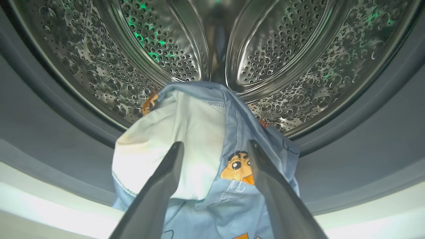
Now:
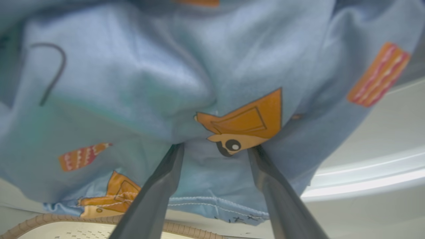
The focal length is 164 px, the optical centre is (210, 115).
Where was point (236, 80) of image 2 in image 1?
out of view
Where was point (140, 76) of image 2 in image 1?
out of view
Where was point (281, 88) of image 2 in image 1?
out of view
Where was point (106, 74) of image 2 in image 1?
out of view
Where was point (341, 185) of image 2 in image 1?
out of view
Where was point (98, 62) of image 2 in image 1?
out of view
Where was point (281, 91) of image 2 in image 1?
out of view
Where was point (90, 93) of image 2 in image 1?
out of view
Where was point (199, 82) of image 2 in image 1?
out of view
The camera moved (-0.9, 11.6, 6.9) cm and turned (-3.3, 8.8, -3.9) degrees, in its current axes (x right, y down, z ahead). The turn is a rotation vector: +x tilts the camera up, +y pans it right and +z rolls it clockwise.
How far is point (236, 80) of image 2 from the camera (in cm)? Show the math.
In image 1: out of view, so can't triangulate
Depth ≈ 6.2 cm
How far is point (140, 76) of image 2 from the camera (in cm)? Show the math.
In image 1: out of view, so can't triangulate
Depth ≈ 6.3 cm
